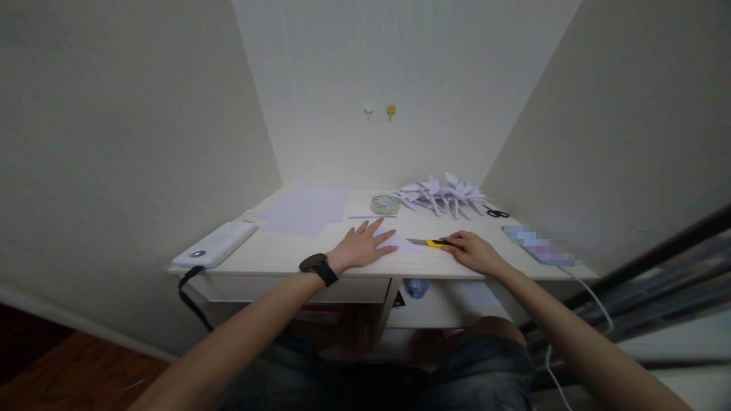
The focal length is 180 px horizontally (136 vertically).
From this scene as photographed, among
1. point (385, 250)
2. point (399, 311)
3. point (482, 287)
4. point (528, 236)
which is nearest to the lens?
point (385, 250)

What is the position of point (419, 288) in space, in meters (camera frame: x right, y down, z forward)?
(0.152, 0.358, 0.588)

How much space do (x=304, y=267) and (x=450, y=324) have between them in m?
0.526

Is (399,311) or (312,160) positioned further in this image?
(312,160)

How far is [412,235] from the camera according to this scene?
43.3cm

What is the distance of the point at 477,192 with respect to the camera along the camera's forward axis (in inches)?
25.31

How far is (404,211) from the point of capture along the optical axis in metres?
0.563

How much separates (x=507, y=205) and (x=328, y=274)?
65.7 cm

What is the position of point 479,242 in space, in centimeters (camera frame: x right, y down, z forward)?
(21.6, 9.6, 36.5)

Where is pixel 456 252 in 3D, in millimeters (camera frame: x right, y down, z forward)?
(175, 128, 375)

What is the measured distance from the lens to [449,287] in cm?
62.2

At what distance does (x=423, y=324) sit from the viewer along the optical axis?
0.526m

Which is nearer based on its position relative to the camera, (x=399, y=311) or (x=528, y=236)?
(x=528, y=236)

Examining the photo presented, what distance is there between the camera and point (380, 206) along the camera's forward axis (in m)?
0.534

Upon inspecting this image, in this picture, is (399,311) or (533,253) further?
(399,311)

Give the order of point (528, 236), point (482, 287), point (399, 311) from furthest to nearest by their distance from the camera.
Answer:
point (482, 287), point (399, 311), point (528, 236)

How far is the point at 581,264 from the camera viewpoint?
37.1 centimetres

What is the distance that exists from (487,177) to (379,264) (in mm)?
621

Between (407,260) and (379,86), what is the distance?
640 millimetres

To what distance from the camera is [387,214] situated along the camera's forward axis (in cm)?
53.7

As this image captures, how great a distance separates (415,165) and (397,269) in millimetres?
508

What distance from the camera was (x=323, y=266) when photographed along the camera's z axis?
279 mm

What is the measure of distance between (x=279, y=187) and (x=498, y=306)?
913mm
